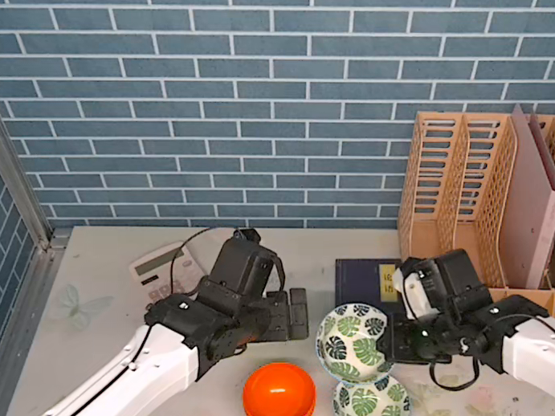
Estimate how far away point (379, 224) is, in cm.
125.6
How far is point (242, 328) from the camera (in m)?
0.635
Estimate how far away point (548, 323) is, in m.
0.596
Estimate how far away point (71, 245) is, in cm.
121.6
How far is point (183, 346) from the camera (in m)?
0.561
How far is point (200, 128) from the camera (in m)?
1.075
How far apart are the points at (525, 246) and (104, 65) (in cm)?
76.8
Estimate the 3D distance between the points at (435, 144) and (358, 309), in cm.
40.6
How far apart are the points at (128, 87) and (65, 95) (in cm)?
11.6
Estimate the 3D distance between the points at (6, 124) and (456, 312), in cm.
87.2
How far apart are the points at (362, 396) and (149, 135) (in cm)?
60.8
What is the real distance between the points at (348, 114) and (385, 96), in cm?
7.0
